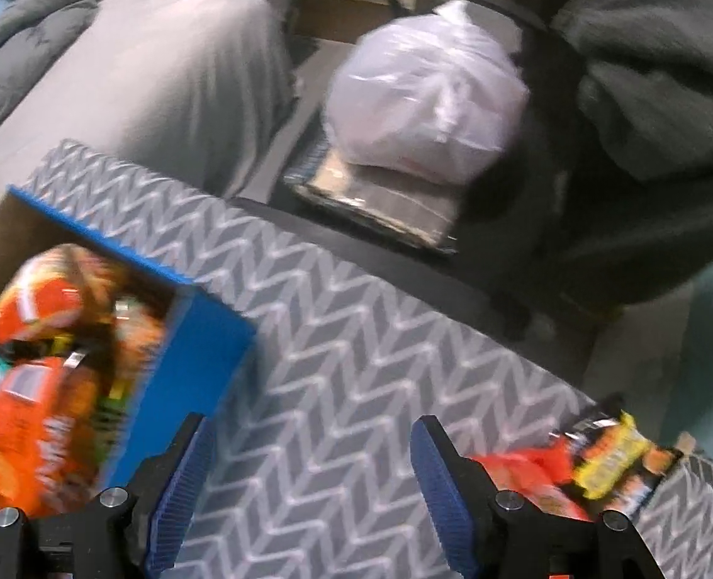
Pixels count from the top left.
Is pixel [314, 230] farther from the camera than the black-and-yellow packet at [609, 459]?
yes
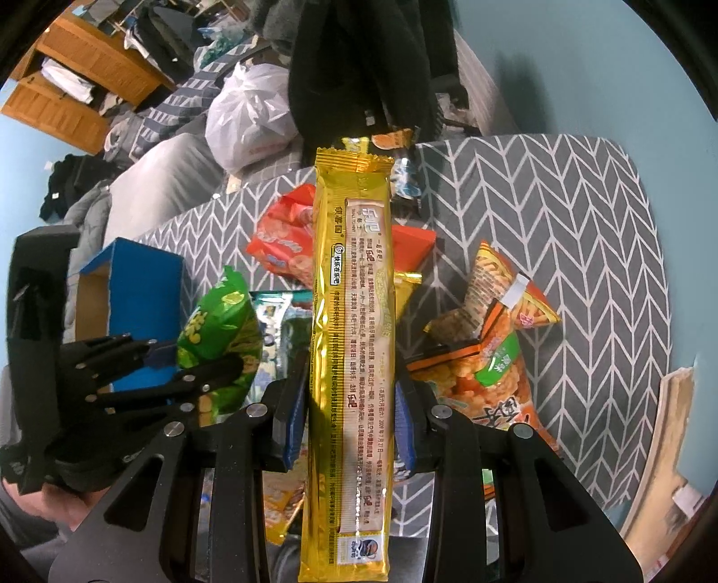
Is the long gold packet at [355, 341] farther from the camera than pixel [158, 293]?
no
